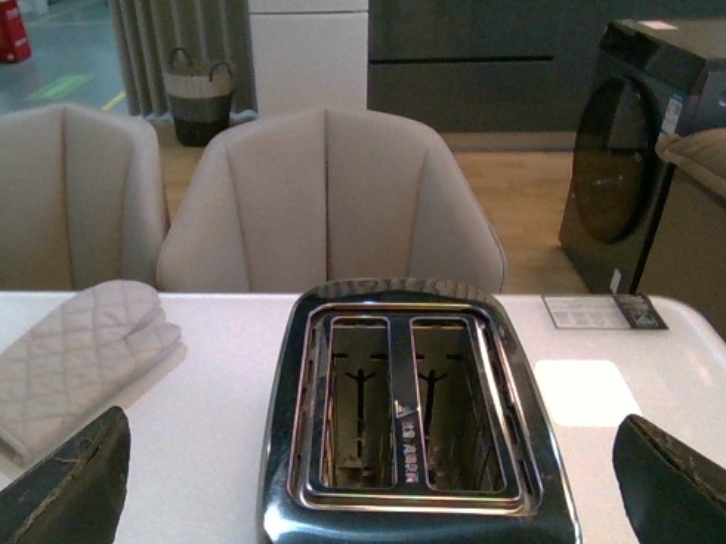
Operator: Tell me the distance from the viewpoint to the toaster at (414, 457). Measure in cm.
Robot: 29.5
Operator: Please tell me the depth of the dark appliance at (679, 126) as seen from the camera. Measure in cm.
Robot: 158.5
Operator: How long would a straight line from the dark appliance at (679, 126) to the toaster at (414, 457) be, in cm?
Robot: 158.2
